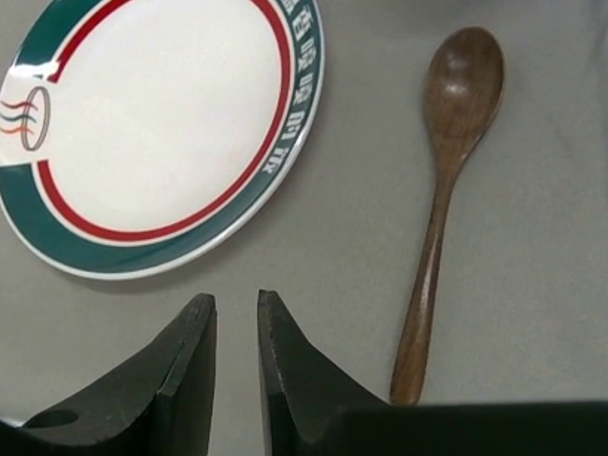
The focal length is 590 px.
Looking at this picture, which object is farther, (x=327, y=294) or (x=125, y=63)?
(x=125, y=63)

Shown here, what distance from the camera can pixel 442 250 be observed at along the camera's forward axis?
24.3 cm

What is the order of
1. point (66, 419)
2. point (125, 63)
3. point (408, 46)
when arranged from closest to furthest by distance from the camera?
point (66, 419)
point (408, 46)
point (125, 63)

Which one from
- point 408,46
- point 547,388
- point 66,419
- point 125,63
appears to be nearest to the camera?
point 66,419

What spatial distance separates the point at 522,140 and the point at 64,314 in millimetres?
233

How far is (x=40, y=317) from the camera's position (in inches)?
11.83

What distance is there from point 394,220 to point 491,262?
0.139ft

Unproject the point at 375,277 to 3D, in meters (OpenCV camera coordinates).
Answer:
(0.029, 0.021, 0.249)

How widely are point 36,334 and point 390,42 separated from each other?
232 mm

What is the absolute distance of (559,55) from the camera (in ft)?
0.815

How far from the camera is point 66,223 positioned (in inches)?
11.87

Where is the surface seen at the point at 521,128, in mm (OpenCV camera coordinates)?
(88, -41, 247)

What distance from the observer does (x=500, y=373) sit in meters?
0.224

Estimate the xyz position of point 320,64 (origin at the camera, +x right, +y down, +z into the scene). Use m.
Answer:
(0.007, -0.073, 0.263)

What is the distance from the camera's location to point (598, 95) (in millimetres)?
238

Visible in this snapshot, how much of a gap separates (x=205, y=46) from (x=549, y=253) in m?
0.197

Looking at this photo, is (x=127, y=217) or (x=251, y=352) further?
(x=127, y=217)

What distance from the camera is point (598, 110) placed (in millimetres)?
236

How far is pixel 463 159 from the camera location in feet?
0.812

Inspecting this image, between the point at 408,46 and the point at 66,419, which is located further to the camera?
the point at 408,46

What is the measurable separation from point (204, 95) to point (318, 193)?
0.085 metres

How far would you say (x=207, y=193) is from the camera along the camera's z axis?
28.2cm

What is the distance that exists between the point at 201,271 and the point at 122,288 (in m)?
0.045
